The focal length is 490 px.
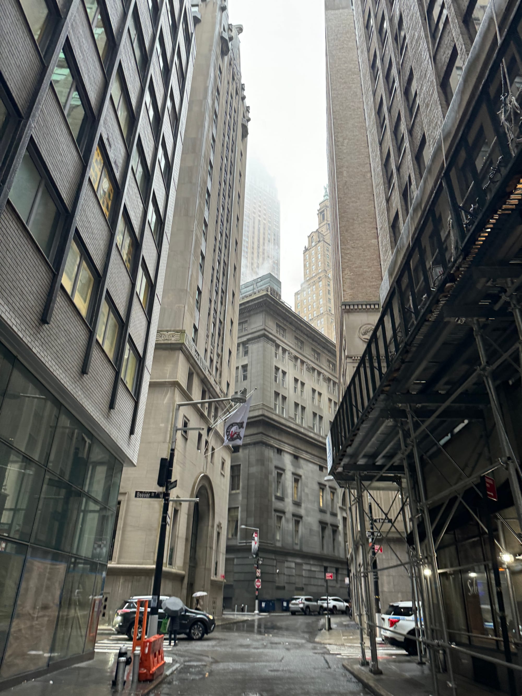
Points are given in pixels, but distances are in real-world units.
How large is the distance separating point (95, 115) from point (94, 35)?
2242mm

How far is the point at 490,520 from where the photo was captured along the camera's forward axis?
10.5 metres

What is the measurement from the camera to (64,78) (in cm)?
1233

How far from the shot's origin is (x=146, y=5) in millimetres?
18922

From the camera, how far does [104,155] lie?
1504 cm

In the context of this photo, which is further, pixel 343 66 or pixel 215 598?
pixel 343 66

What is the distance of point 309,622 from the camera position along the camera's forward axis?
124 feet

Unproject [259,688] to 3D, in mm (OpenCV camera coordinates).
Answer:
(-44, 7699, 11039)

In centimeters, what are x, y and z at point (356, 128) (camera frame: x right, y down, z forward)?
(940, -2148, 4781)

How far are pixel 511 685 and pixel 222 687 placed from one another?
599 cm

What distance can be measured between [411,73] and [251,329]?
48.9 m

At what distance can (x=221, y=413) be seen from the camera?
41438 millimetres

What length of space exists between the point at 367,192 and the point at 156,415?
2768 centimetres

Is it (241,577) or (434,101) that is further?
(241,577)

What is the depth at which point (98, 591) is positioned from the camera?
15.6 m

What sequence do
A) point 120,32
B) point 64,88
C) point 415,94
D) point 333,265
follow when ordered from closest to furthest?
1. point 64,88
2. point 120,32
3. point 415,94
4. point 333,265

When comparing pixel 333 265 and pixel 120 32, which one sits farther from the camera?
pixel 333 265

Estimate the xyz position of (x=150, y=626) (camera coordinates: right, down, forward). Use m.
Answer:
(-3.04, 7.70, 13.47)

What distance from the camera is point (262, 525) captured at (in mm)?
56312

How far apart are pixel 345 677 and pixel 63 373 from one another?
10.7 meters

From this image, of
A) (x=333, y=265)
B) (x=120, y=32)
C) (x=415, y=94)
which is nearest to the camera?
(x=120, y=32)

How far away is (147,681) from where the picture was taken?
11.1m

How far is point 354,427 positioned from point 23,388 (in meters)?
8.07
